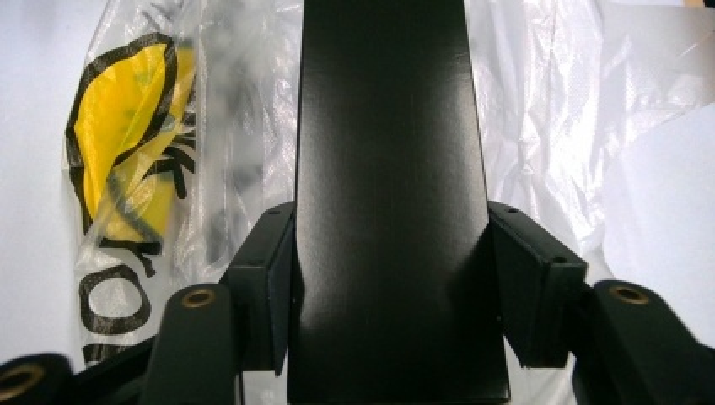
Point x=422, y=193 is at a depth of 9.1 cm.
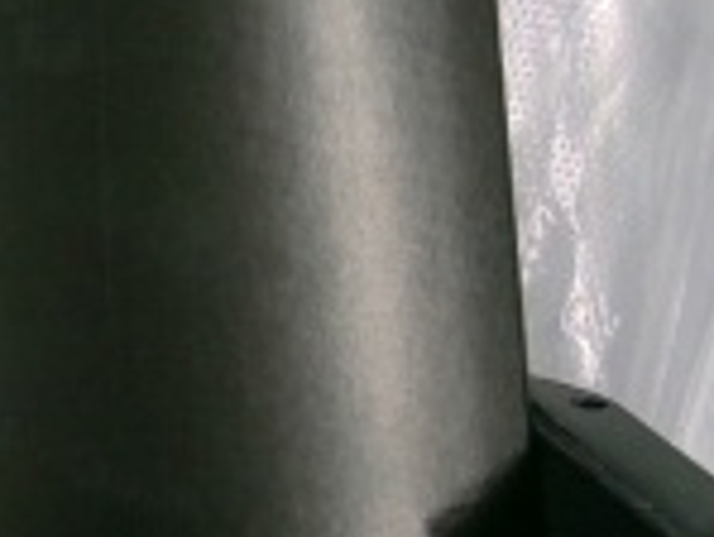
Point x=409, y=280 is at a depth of 8.8 cm.
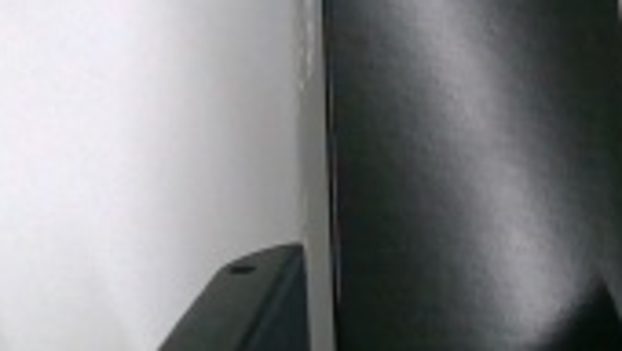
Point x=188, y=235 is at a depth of 16.7 cm.
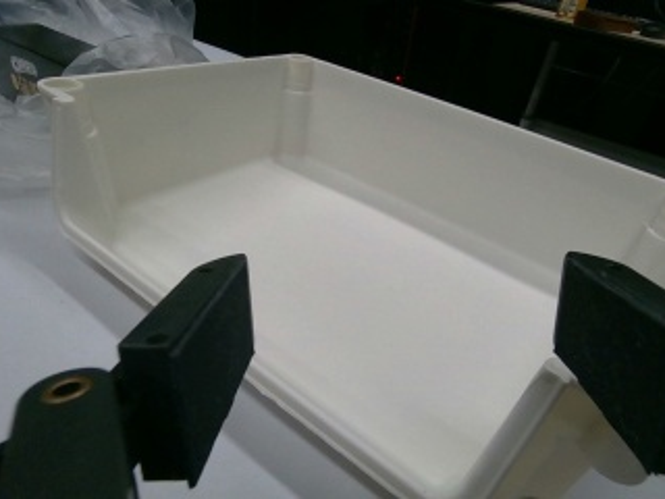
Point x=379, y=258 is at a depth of 28.2 cm.
